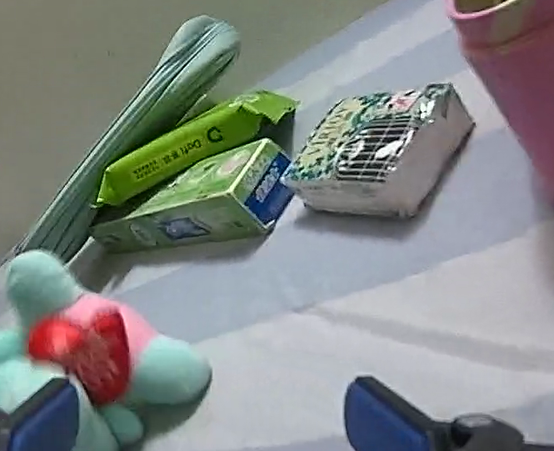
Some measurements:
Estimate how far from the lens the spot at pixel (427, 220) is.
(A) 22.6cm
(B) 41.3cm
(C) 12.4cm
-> (A) 22.6cm
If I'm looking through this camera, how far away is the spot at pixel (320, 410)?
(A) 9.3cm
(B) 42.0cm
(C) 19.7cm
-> (C) 19.7cm
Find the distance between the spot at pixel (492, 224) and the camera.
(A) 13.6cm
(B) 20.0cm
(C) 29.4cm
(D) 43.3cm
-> (B) 20.0cm
